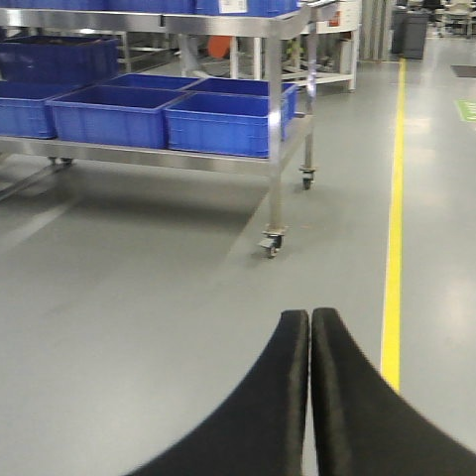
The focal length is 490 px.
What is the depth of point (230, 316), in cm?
164.6
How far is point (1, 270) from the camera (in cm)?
185.6
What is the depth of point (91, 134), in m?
2.019
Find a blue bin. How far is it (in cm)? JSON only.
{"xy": [100, 114], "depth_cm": 197.0}
